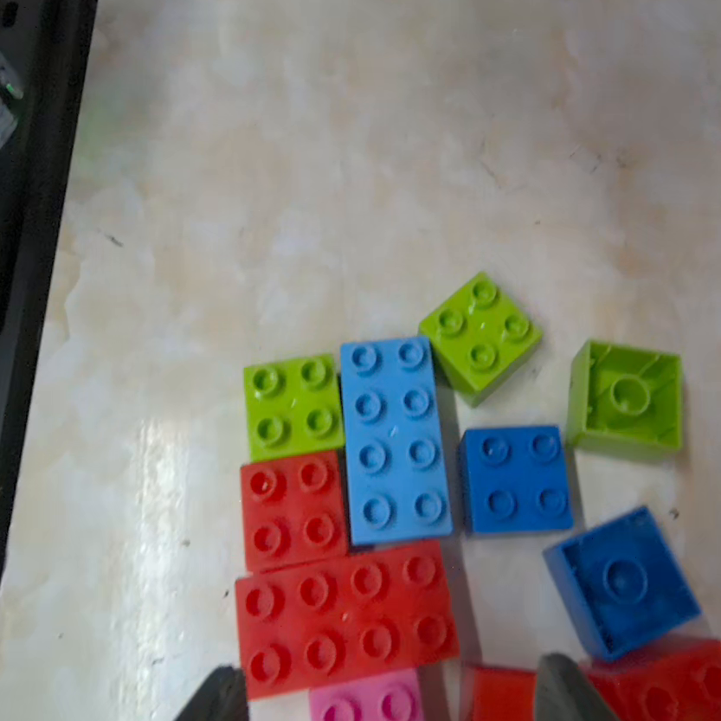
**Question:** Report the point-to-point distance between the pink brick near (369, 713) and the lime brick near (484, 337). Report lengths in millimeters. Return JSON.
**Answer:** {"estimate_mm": 115}

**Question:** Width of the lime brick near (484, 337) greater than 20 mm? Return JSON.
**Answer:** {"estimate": true}

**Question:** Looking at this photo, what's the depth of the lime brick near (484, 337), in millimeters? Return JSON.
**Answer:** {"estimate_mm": 204}

